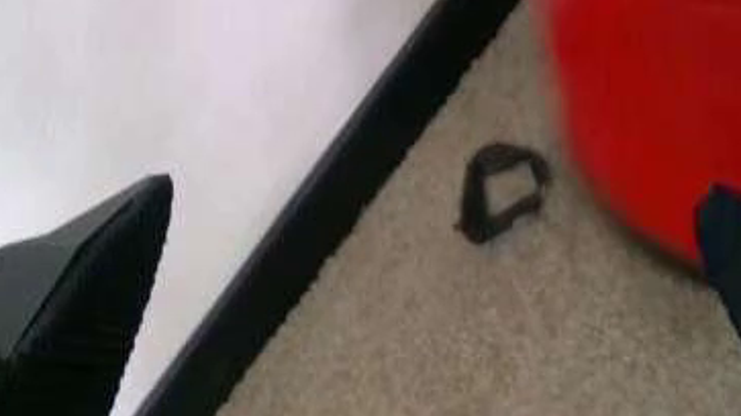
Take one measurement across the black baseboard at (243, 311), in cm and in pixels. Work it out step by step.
Actual size ≈ 4.4 cm
Opposite edges: (222, 296), (273, 334)
Apparent size = √((273 - 222)² + (334 - 296)²) = 64 px
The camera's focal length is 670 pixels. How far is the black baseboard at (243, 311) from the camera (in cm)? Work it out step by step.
Depth = focal length · actual size / apparent size = 670 · 4.4 / 64 = 46.1 cm
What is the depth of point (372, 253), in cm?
47.0
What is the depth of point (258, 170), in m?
0.46
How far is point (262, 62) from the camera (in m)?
0.44
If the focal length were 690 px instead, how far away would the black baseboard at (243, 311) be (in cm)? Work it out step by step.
Depth = focal length · actual size / apparent size = 690 · 4.4 / 64 = 47.4 cm
